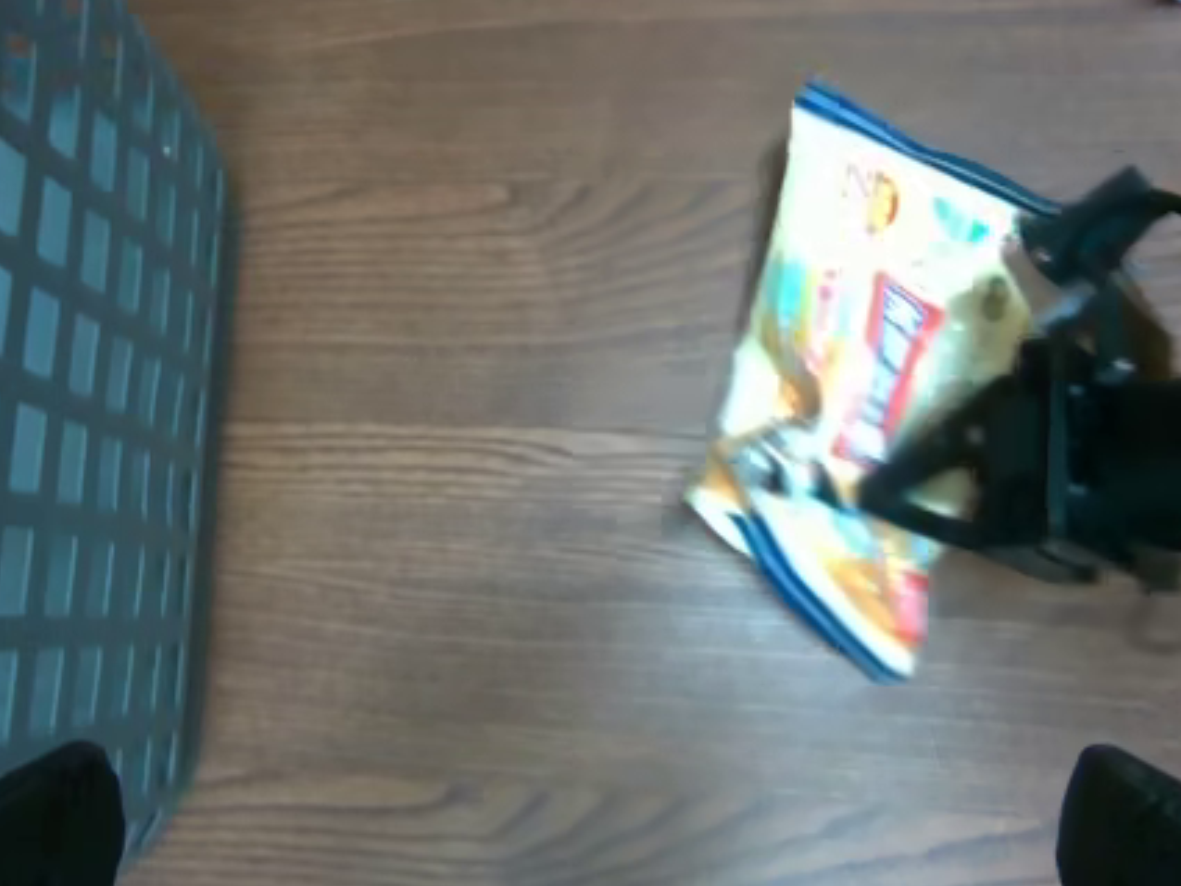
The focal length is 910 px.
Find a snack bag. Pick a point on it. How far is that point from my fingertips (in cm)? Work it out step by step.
Where the fingertips would meet: pixel (566, 796), depth ≈ 9.5 cm
Snack bag: pixel (890, 312), depth ≈ 38.6 cm
Ahead = object depth − fingertip depth = 38.6 − 9.5 = 29.1 cm
Right of the fingertips ≈ 13.6 cm
Down from the fingertips ≈ -10.4 cm
Total distance = √(ahead² + right² + down²) = √(29.1² + 13.6² + (-10.4)²) = 33.8 cm
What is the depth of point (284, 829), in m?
0.41
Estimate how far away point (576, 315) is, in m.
0.43
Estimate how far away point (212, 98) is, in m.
0.47
